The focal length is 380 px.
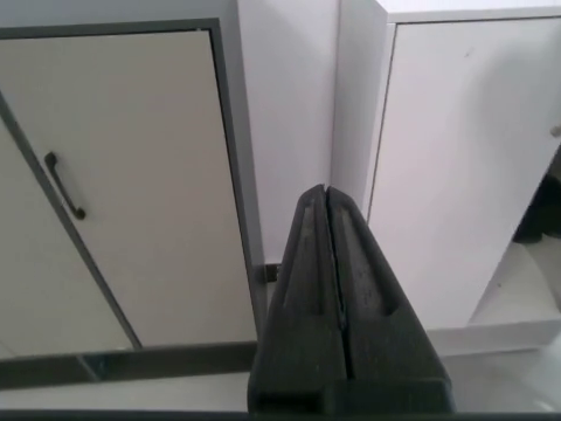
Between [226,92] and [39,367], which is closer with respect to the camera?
[226,92]

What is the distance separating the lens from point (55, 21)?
40.3 centimetres

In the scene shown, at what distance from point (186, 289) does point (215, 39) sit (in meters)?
0.439

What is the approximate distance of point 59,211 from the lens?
1.810ft

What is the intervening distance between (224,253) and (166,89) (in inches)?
11.25

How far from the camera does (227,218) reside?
587 millimetres

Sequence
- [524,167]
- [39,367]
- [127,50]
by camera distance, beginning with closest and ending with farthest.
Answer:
[127,50]
[524,167]
[39,367]

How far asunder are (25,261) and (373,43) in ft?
1.997

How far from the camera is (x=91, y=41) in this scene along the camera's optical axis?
40.5cm

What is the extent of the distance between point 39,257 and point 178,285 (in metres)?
0.219

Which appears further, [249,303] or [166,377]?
[166,377]

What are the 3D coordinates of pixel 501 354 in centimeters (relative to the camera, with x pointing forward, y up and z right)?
(93.1, -36.1, 55.3)

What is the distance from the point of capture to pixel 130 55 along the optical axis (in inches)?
16.41

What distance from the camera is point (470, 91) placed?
46.3 cm

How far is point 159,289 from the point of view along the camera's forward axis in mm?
687

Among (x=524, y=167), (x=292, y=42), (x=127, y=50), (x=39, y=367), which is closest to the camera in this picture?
(x=127, y=50)

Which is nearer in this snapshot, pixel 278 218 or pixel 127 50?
pixel 127 50

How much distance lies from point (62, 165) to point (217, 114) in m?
0.216

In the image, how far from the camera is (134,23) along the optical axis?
395 mm

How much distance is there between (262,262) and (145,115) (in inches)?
21.13

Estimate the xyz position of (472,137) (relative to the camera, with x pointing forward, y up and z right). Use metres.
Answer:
(0.507, 0.098, 0.258)

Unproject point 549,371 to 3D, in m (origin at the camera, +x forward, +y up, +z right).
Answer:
(0.898, -0.390, 0.654)

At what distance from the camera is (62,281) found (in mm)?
655
